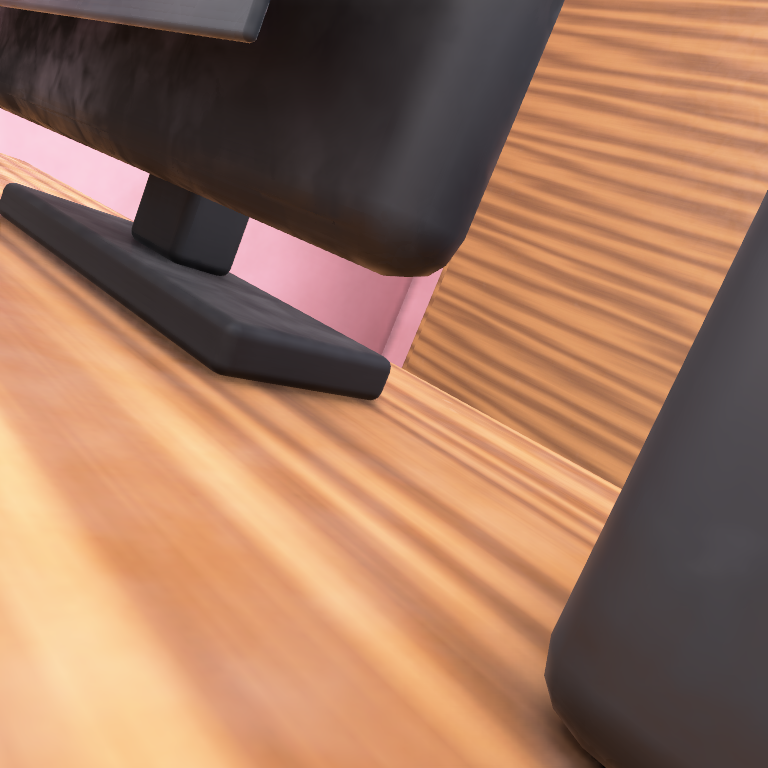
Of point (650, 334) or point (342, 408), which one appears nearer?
point (342, 408)

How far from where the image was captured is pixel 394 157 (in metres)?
0.25

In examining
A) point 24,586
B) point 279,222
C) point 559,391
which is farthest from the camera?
point 559,391

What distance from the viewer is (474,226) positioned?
1887 mm

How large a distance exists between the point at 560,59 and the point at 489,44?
1747mm

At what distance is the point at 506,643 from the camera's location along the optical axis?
7.80 inches

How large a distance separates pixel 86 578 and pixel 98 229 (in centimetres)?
39.1

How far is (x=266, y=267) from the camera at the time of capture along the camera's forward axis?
7.925 ft

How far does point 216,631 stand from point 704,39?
1783 mm

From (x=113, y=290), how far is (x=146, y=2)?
209 millimetres

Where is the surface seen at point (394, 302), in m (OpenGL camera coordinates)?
(0.044, 0.341, -2.928)

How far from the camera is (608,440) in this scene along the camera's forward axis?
157.2 cm

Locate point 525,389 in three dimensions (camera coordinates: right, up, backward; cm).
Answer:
(34.9, -1.4, -172.3)

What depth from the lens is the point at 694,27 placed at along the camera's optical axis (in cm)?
156.7

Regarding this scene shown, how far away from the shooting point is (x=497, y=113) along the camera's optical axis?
24.9 cm

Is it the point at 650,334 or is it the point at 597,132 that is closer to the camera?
the point at 650,334

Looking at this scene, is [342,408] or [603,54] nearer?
[342,408]

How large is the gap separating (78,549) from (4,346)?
14.6cm

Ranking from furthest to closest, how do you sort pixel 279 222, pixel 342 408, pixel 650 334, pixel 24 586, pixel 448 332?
pixel 448 332, pixel 650 334, pixel 342 408, pixel 279 222, pixel 24 586

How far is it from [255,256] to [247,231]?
0.10m

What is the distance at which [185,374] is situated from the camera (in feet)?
1.10

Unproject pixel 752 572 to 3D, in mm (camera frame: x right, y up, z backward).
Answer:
(69, -35, -132)

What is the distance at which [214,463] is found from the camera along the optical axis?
24.1 centimetres
